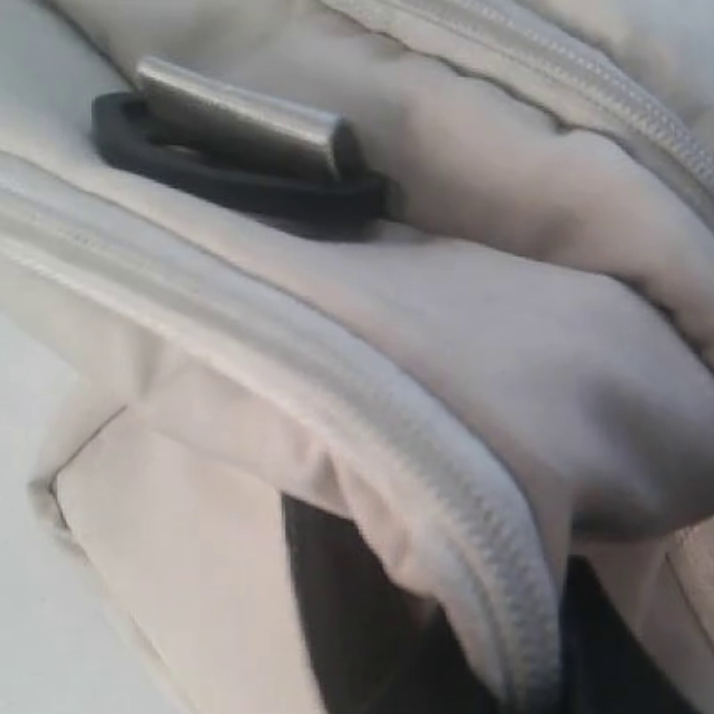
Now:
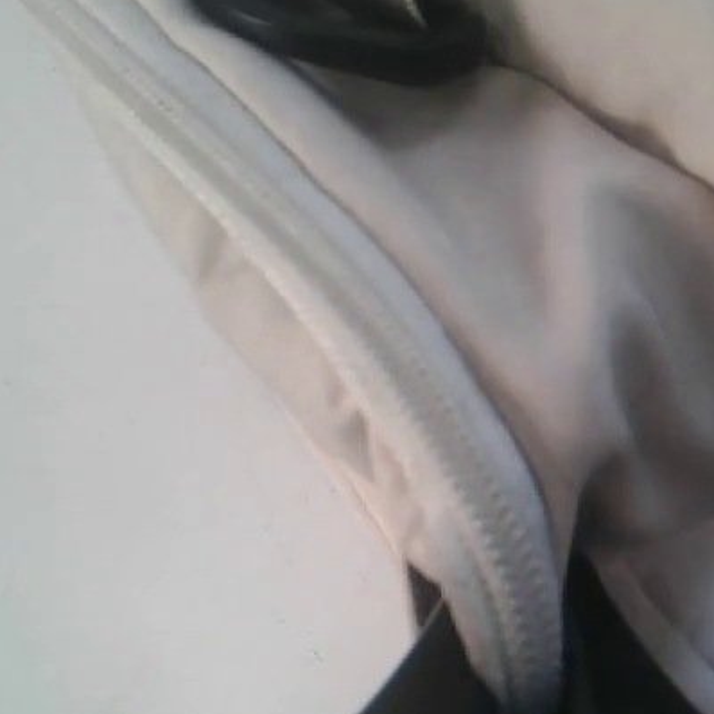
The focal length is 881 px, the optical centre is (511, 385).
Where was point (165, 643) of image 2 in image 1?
out of view
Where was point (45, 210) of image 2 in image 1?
out of view
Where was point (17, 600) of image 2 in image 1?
out of view
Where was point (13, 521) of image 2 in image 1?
out of view
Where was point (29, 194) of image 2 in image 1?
out of view
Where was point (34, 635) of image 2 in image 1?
out of view
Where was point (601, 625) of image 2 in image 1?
on the gripper
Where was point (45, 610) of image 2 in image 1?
out of view
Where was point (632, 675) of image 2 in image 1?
on the gripper
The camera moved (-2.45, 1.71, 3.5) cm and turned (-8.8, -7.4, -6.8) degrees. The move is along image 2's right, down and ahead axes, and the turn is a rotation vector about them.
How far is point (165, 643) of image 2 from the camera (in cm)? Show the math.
Same point in image 1: out of view, so can't triangulate
Depth ≈ 27.8 cm
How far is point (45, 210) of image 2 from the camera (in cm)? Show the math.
Same point in image 1: out of view, so can't triangulate
Depth ≈ 31.4 cm
